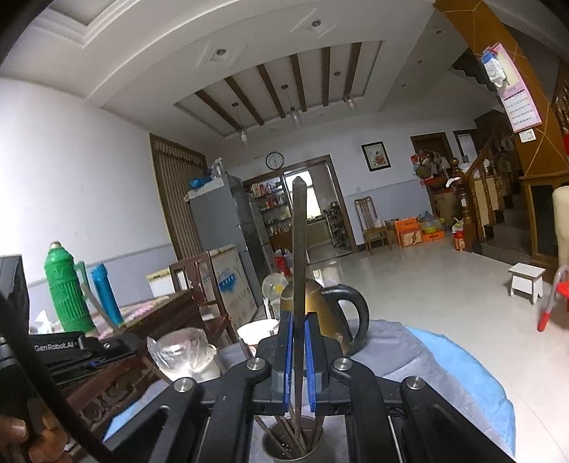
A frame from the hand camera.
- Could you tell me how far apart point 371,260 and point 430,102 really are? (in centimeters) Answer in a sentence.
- In the real scene, point 371,260 and point 430,102 are separated by 400.5 centimeters, point to point.
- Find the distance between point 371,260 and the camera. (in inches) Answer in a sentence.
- Looking through the camera, point 371,260 is about 141.4 inches away.
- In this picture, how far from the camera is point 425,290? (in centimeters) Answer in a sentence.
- Point 425,290 lies at roughly 190.6 centimeters from the camera.
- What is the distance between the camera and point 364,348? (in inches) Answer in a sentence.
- The depth of point 364,348 is 20.1 inches.
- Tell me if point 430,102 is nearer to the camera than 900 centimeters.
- yes
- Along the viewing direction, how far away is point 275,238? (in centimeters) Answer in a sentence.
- The range from the camera to point 275,238 is 475.6 centimeters.
